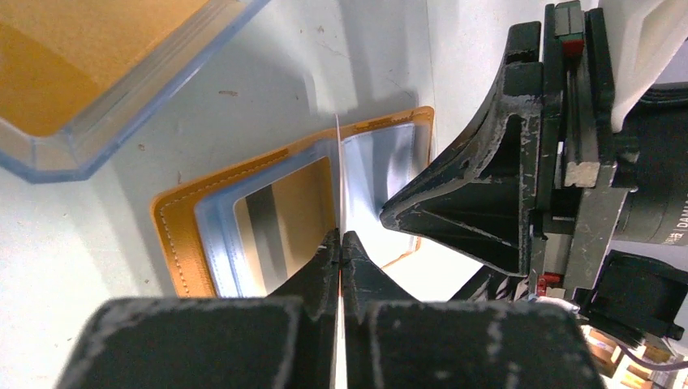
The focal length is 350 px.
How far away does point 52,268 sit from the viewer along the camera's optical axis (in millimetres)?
112

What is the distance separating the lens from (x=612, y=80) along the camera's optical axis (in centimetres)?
9.3

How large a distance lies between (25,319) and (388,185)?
16.3 centimetres

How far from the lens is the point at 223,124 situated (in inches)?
5.28

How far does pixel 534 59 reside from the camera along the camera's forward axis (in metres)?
0.12

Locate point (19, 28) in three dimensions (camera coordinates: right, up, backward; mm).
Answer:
(-86, 44, -91)

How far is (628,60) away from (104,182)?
157 mm

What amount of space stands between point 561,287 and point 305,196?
116 millimetres

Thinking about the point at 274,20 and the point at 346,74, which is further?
the point at 346,74

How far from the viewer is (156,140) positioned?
0.12 m

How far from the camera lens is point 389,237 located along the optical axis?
0.736 feet

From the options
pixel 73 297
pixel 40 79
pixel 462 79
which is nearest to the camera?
pixel 40 79

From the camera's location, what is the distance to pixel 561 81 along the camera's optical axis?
100 millimetres

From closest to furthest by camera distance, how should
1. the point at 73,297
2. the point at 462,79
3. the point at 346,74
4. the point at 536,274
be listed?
the point at 73,297, the point at 536,274, the point at 346,74, the point at 462,79

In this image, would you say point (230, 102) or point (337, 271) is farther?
point (230, 102)

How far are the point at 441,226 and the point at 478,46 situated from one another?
126mm

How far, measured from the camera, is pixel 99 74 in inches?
4.11

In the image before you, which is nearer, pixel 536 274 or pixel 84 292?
pixel 84 292

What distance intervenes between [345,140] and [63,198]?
11.2cm

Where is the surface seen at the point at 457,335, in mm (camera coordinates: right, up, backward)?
(10, -13, -32)

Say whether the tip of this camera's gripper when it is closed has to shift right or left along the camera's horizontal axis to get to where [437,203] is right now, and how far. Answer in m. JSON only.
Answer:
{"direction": "right", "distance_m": 0.047}

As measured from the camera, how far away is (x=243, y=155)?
0.14 metres

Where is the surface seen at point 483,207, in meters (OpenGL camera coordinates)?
(0.063, -0.006, -0.161)

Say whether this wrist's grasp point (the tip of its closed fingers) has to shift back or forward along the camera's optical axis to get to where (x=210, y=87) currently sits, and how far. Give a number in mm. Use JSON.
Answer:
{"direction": "back", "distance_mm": 23}

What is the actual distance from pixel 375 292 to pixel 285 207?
0.285ft

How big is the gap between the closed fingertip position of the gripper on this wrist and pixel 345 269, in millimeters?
48

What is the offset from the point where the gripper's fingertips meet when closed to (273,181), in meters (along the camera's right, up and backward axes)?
(-0.030, 0.025, -0.003)
